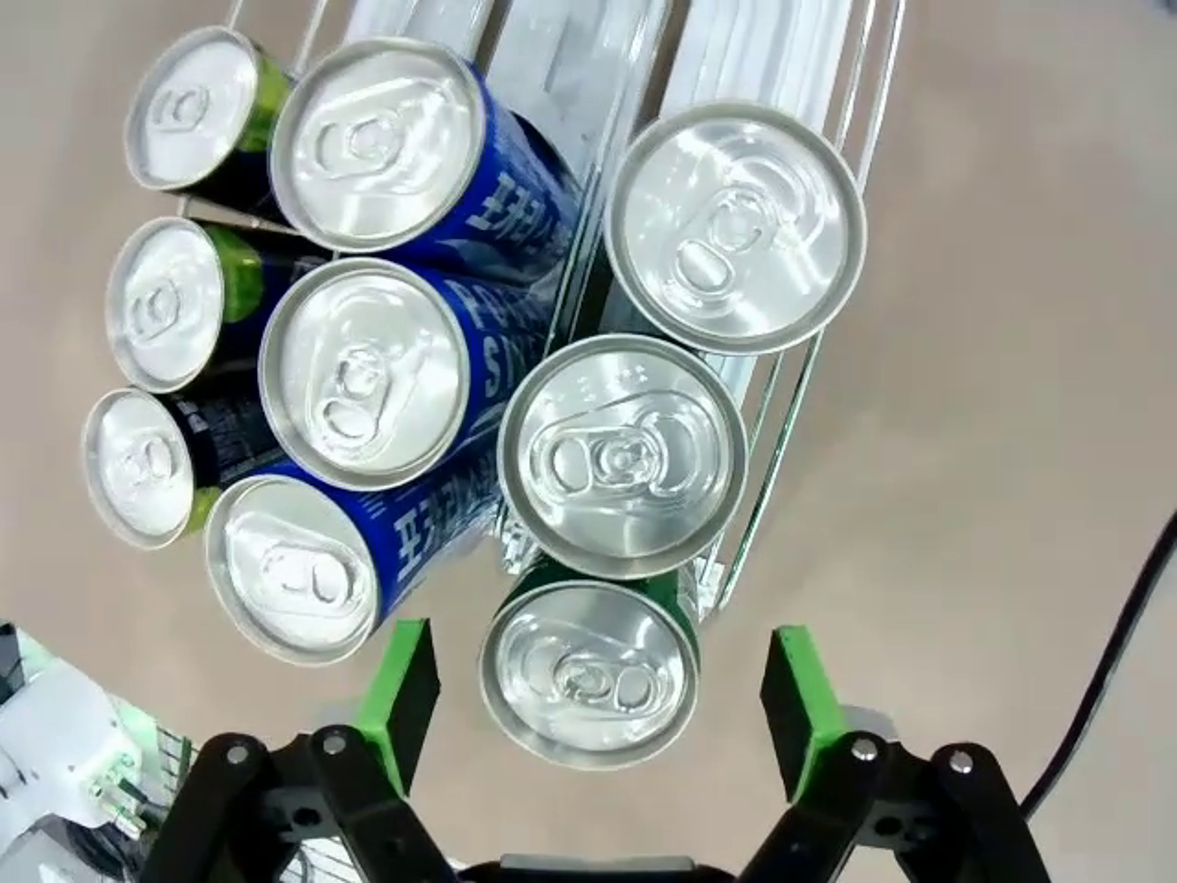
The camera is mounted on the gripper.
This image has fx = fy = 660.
viewer distance to the rearmost green can at pixel (x=589, y=670) - 15.0 cm
the rearmost green can at pixel (x=589, y=670) real width - 5.2 cm
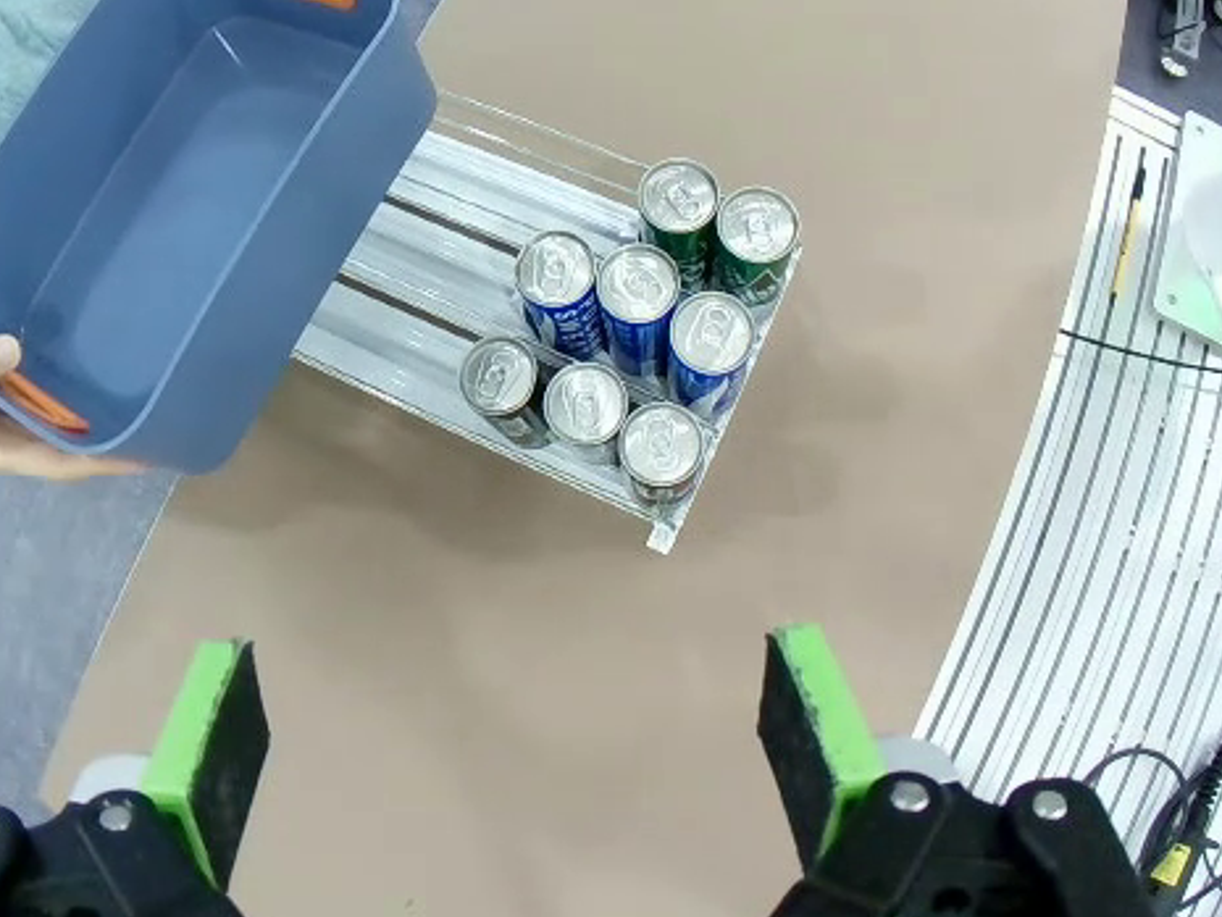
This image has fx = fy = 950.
viewer distance to the bin at pixel (x=172, y=195) - 58.3 cm
the can at pixel (x=634, y=337) real width - 4.1 cm
